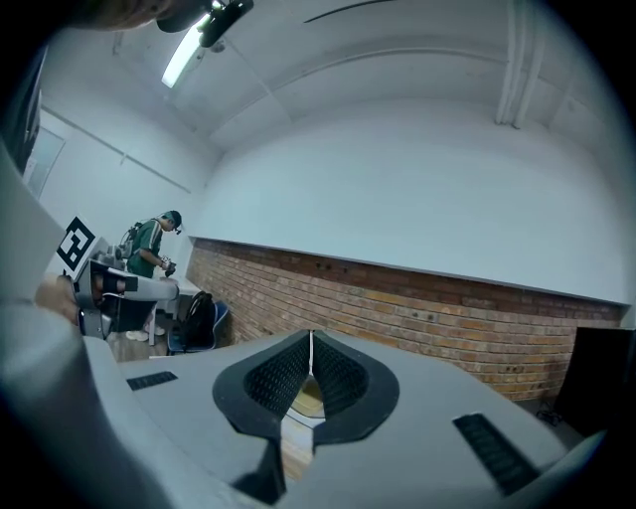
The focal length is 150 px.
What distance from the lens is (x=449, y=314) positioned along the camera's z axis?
63.6 centimetres

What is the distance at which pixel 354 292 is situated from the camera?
902mm

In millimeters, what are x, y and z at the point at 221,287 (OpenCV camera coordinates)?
(-1054, 362, 1480)

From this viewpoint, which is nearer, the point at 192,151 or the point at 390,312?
the point at 390,312

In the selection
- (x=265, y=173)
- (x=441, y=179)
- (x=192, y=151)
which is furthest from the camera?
(x=192, y=151)

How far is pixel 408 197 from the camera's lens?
77.9 centimetres

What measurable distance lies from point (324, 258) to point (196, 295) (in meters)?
1.33

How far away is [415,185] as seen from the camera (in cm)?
77.5

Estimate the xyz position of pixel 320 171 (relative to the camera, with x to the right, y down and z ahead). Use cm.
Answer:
(3.0, -66.8, 111.3)

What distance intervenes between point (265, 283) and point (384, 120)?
1760 millimetres

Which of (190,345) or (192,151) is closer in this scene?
(190,345)

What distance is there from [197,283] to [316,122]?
99.88 inches

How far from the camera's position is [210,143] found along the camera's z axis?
6.795ft

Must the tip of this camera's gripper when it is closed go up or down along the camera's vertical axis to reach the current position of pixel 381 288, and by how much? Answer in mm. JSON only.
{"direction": "down", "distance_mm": 148}

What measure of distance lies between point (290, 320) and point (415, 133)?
1.71 m

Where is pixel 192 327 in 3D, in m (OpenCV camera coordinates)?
(-1.094, 0.639, 1.026)

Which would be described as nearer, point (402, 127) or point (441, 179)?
point (441, 179)

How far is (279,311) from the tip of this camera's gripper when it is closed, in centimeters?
108.7

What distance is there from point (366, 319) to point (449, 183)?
97.3 cm

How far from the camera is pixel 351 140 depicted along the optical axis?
107.6 centimetres

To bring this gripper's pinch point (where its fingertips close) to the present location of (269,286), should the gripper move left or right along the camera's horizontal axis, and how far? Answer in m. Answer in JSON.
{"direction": "left", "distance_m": 0.379}

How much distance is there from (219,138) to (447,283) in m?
3.58

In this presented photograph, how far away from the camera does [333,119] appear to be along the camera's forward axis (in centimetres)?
126.0

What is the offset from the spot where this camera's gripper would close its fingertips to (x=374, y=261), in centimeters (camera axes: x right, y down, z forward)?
(31.8, -1.5, 67.9)

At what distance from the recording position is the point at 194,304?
1.22m

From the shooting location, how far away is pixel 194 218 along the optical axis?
207.9 centimetres

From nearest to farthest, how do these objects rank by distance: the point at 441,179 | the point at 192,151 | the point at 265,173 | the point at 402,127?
1. the point at 441,179
2. the point at 402,127
3. the point at 265,173
4. the point at 192,151
